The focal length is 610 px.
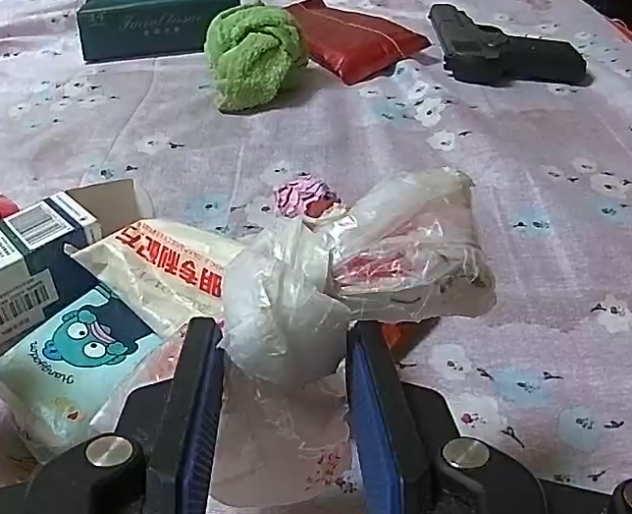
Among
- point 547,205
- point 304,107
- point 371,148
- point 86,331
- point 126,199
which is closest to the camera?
point 86,331

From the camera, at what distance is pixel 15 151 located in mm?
355

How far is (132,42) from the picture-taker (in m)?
0.471

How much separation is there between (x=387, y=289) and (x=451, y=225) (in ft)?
0.067

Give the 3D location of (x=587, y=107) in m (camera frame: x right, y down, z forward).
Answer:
(0.197, -0.102, 0.393)

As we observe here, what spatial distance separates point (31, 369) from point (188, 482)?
0.135 metres

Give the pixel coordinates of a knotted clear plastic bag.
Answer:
[347,269]

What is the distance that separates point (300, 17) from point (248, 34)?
0.145 metres

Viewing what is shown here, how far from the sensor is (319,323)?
0.380 feet

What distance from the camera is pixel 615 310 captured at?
238mm

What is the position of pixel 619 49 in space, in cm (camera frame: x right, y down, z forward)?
(28.2, -18.0, 47.9)

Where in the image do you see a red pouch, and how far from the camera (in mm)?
(351, 35), 457 mm

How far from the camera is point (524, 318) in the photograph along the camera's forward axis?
9.41 inches

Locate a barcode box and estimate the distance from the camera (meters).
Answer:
(14, 278), 0.214 meters

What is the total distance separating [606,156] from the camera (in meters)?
0.340

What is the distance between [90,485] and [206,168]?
0.274m

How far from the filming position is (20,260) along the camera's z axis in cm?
21.6

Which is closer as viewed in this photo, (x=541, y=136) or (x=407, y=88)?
(x=541, y=136)

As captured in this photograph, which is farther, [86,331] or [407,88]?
[407,88]

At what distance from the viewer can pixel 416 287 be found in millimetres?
117
